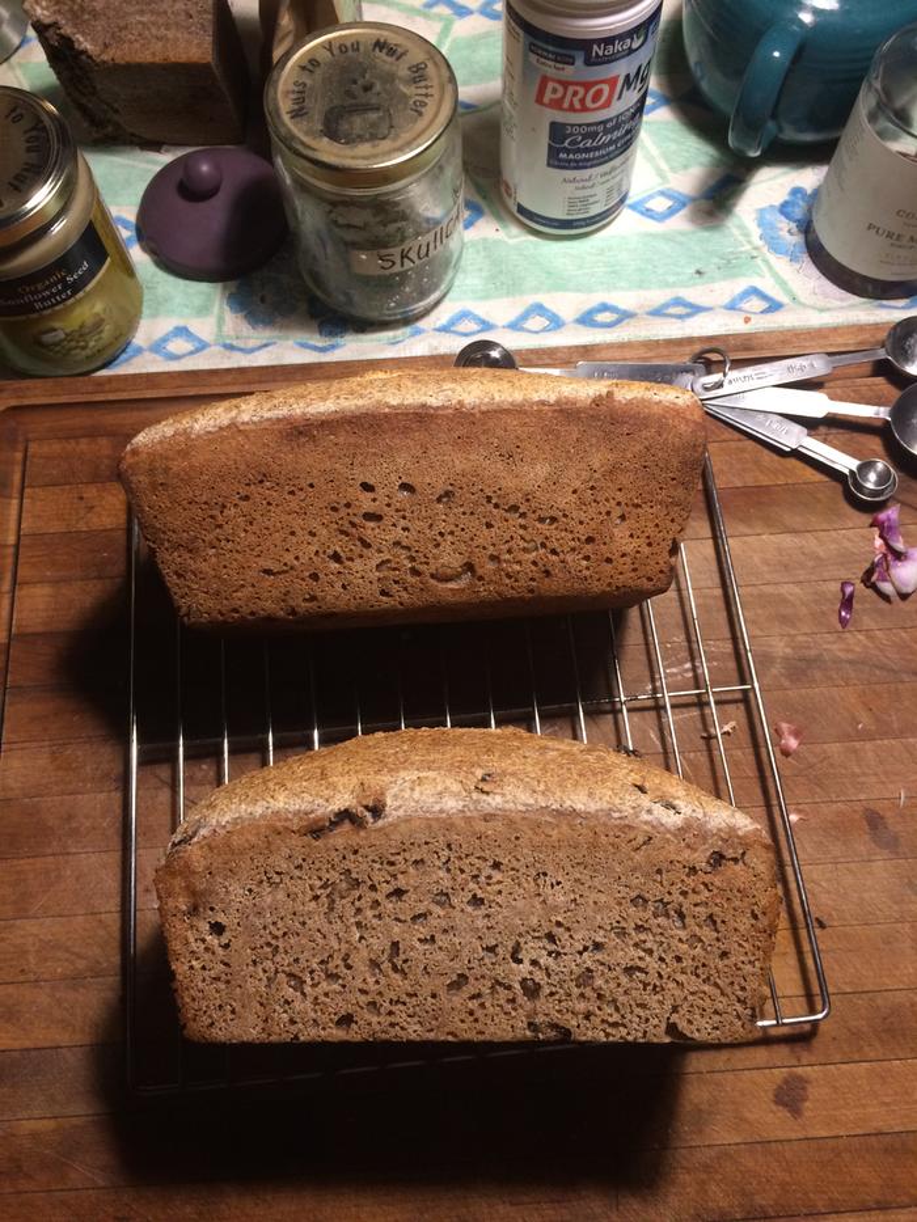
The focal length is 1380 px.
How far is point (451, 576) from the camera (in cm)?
50.5
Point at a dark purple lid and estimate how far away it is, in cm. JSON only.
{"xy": [212, 214], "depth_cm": 61.8}
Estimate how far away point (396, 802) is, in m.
0.458
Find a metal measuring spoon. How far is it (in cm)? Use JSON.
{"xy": [583, 368], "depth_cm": 58.7}
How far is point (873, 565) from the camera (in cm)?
56.8
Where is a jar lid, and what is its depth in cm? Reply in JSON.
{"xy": [360, 104], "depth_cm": 53.4}
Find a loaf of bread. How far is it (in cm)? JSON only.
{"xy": [465, 897], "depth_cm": 45.9}
